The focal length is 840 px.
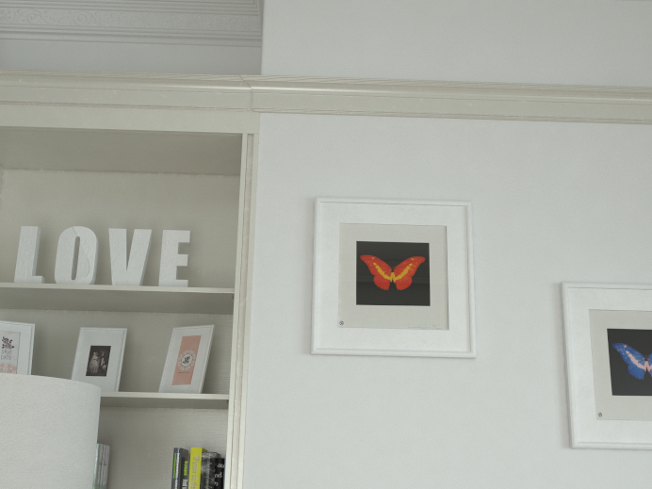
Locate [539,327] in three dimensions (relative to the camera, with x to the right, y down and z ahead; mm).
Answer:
(651, 253, 2551)

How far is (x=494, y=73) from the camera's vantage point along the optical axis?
2788 mm

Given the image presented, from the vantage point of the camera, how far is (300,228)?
2.62 m

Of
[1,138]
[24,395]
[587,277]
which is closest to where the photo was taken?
[24,395]

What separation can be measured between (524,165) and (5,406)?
1.75 m

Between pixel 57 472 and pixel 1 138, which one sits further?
pixel 1 138

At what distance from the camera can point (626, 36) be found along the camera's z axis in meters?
2.84

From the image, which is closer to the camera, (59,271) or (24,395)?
(24,395)

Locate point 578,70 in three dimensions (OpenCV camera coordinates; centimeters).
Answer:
(84, -58, 280)

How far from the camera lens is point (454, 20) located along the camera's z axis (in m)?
2.84

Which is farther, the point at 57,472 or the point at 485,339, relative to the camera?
the point at 485,339

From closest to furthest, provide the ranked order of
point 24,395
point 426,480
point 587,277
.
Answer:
point 24,395 → point 426,480 → point 587,277

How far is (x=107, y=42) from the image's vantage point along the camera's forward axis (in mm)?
3222

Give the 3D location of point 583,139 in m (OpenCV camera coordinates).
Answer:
(0.84, -0.34, 2.73)

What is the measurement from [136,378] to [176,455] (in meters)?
0.41

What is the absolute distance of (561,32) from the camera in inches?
112

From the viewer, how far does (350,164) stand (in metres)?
2.68

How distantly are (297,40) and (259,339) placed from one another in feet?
3.33

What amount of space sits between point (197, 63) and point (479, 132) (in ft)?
3.78

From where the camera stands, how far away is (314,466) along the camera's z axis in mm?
2414

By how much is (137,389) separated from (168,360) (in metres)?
0.25

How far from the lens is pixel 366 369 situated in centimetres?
250

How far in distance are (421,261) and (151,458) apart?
1.11 meters
